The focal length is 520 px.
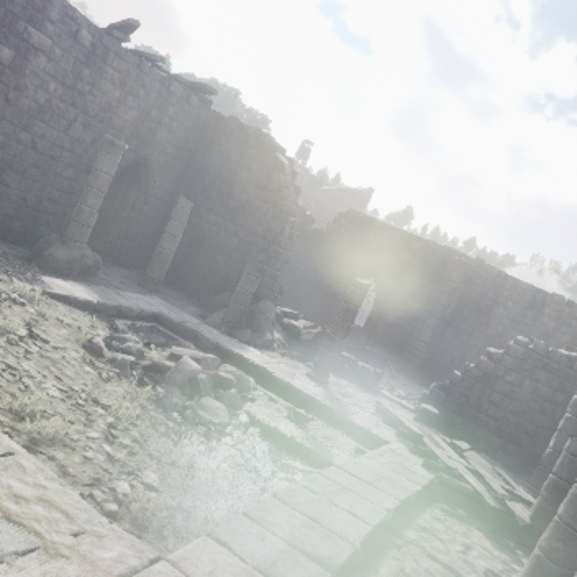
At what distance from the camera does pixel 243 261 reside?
2063cm

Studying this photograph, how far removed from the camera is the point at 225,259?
2097cm

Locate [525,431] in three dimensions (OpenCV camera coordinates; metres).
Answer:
(7.46, 4.53, 15.23)

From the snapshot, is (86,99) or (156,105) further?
(156,105)

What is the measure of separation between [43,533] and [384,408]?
9.79 metres

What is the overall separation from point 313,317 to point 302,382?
16.4 meters

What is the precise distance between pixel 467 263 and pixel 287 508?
21.7 metres

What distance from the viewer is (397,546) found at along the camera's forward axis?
6.97 metres

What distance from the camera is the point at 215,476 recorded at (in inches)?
304

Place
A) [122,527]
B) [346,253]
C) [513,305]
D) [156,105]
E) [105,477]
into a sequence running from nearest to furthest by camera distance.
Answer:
[122,527], [105,477], [156,105], [513,305], [346,253]

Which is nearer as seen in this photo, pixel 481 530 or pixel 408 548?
pixel 408 548

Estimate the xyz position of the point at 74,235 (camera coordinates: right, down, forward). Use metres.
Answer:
(-5.63, -1.36, 15.52)

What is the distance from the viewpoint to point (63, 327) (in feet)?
34.5

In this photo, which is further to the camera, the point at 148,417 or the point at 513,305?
the point at 513,305

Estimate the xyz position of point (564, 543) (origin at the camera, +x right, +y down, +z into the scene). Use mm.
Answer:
(3590, 3322, 6118)

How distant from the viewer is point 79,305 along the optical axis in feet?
40.9

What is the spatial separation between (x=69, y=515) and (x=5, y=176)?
14.2m

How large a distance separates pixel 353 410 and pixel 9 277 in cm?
783

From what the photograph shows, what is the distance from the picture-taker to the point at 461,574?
6.92m

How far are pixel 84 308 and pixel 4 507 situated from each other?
8.34 metres

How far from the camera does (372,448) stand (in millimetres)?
11418

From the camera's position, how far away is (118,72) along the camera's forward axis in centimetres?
1826

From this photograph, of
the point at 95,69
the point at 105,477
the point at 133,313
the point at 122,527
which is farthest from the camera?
the point at 95,69
